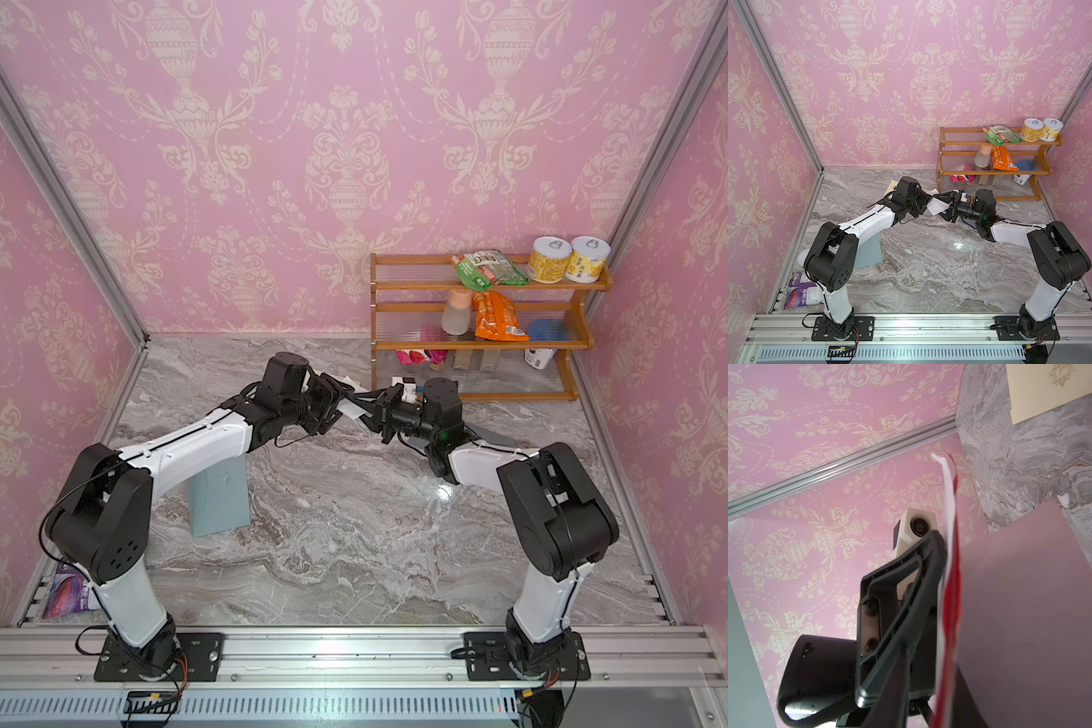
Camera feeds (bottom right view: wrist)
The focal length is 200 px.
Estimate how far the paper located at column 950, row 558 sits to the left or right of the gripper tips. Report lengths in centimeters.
1.1 centimeters to the right

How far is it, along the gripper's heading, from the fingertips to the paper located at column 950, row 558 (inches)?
0.6 inches

